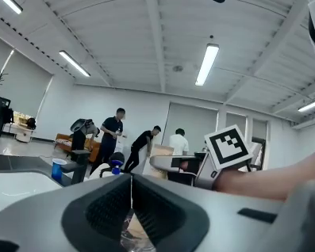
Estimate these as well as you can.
closer to camera (the cup at (57, 171) vs point (172, 114)) - The cup at (57, 171)
depth to point (105, 51) - 2.41 m
farther of point (64, 51) and point (135, 86) - Point (135, 86)
